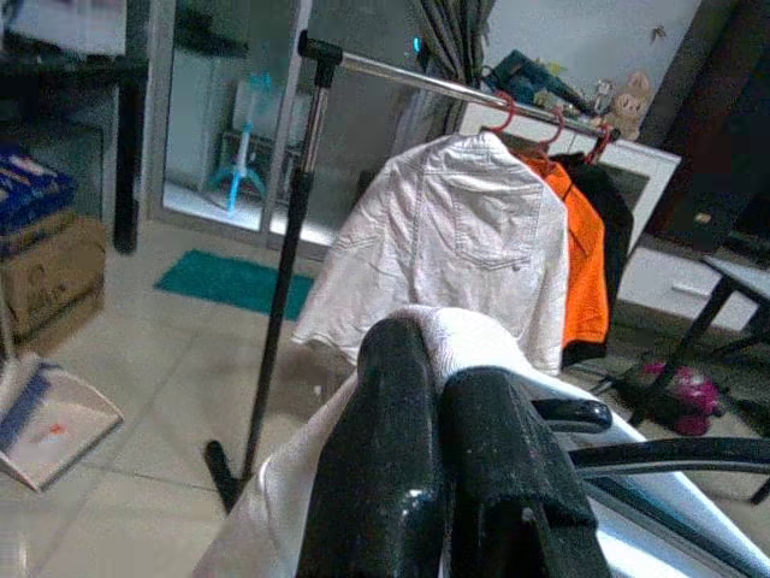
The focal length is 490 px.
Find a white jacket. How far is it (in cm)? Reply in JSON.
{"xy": [458, 240], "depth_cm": 88.4}
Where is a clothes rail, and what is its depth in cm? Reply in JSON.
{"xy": [481, 98], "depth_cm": 78.0}
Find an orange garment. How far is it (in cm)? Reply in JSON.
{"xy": [582, 265], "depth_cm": 89.9}
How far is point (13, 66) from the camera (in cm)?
96.2
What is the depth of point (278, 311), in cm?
77.2
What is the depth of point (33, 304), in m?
1.098
